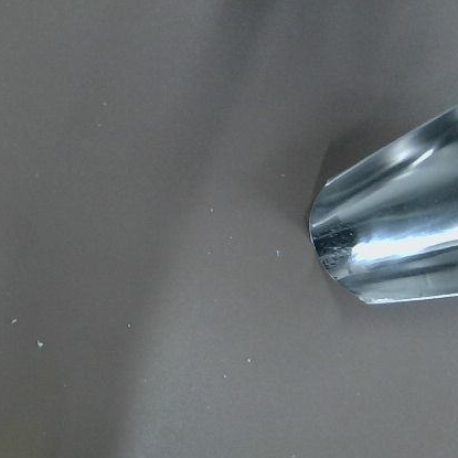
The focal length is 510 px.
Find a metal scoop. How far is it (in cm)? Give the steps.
Position in the image: (440, 215)
Edge pixels: (425, 123), (445, 295)
Apparent span = √((445 − 425)² + (295 − 123)²) = 173 px
Actual span ≈ 9.2 cm
Depth = focal length × actual span ÷ apparent span = 510 × 9.2 ÷ 173 = 27.1 cm
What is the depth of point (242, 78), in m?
0.28
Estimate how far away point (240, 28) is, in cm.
27.7
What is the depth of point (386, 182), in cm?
27.0
